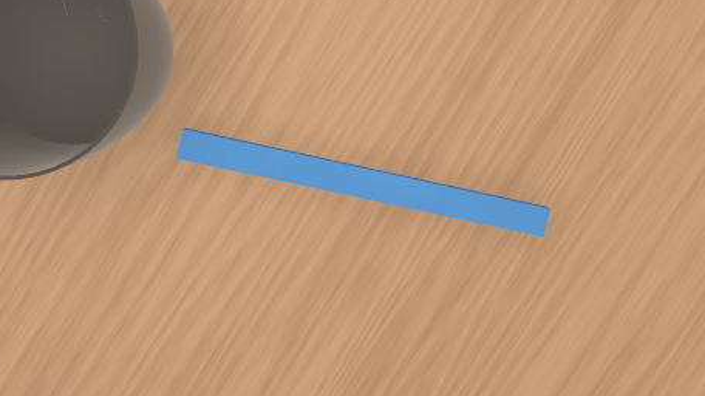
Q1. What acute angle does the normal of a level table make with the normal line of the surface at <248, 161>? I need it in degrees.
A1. About 0°

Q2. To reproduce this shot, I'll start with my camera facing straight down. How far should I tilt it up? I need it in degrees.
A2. About 9°

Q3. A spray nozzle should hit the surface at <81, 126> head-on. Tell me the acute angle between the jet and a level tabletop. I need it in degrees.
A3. About 90°

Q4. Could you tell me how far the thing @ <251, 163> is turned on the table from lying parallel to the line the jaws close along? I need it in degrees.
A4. About 13°

